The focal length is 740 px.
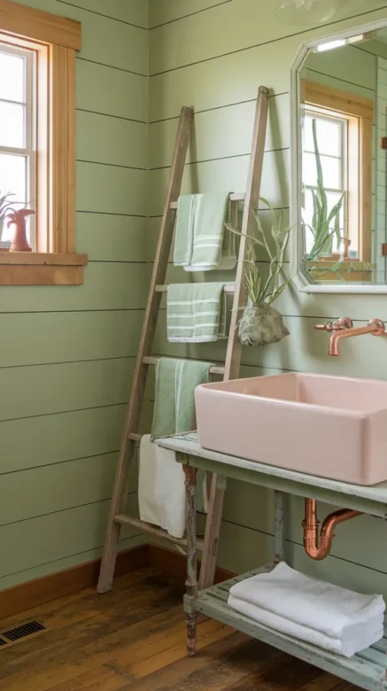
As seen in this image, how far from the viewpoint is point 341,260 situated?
92.3 inches

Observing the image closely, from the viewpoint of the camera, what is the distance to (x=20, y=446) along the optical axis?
8.83 feet

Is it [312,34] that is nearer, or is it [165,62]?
[312,34]

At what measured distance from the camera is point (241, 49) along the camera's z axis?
263 cm

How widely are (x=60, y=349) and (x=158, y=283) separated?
17.6 inches

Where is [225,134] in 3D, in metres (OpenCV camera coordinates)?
(0.12, -0.79, 2.71)

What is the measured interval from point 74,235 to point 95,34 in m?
0.80

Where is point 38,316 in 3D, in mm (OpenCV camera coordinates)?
(-571, -107, 2710)

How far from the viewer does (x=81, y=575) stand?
9.50 ft

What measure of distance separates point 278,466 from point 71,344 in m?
1.17

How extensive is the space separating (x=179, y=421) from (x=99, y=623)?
29.7 inches

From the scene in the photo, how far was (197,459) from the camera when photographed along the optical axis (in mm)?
2176

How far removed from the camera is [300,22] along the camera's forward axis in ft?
7.36

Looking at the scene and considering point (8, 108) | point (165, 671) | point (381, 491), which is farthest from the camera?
point (8, 108)

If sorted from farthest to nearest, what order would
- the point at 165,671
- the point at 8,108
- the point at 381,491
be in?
the point at 8,108
the point at 165,671
the point at 381,491

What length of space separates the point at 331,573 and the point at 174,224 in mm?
1397

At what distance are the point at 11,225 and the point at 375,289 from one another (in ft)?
4.29

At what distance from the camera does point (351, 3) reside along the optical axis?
2251mm

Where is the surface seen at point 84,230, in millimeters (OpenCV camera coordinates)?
(-423, -445, 2840)

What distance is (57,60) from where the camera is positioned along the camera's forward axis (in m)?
2.69

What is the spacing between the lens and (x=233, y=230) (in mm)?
2469

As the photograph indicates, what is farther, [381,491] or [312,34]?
[312,34]

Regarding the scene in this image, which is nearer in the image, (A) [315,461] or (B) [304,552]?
(A) [315,461]
